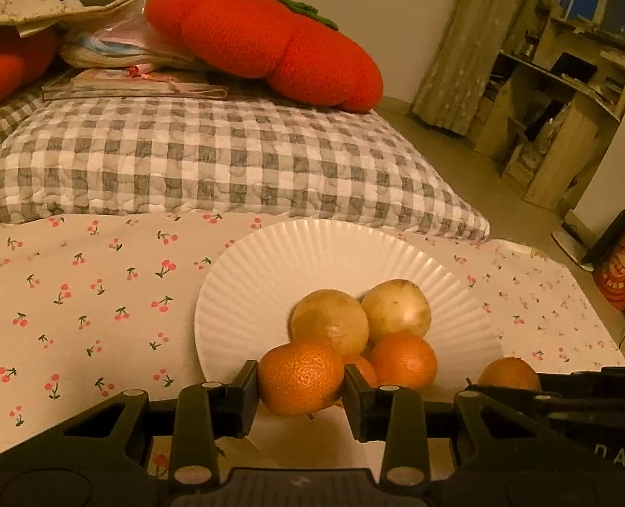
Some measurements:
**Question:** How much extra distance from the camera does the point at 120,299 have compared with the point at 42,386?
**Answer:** It's 6.8 cm farther away.

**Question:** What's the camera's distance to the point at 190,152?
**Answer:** About 31.7 cm from the camera.

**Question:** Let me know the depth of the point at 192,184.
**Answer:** I'd say 31.7 cm.

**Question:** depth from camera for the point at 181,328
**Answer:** About 23.6 cm.

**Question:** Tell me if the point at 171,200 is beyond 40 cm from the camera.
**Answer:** no

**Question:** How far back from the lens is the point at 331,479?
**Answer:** Around 5.8 cm.

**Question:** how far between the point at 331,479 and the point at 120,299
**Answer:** My estimate is 23.3 cm.

